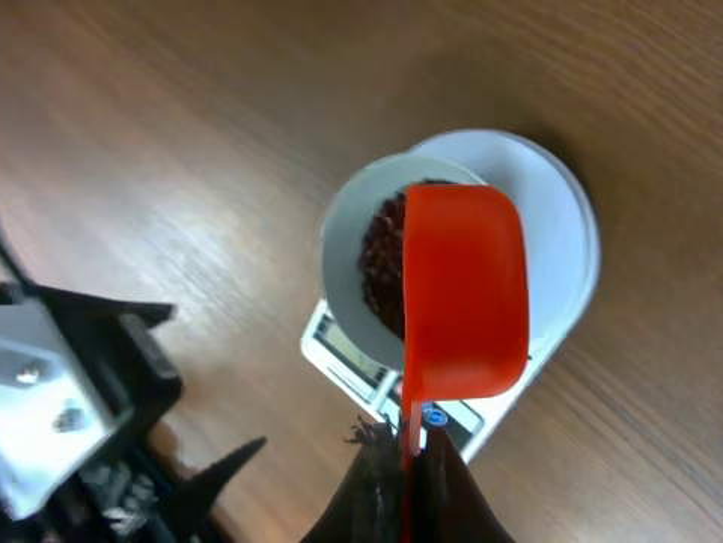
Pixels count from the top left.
Does the robot need to move its hand up or down, as its camera sees things, to point at the scale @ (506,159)?
=> up
Along the gripper frame's vertical axis, how far is the white bowl @ (399,171) from where the gripper points?
=> up by 0.6 cm
how much left or right till im lined up with the scale
=> right by 5.1 cm
How far must I push the gripper forward so the fingertips line up with the white bowl @ (399,171)?
=> 20.7 cm
You're trying to reach the white bowl @ (399,171). Move left or right?
=> left
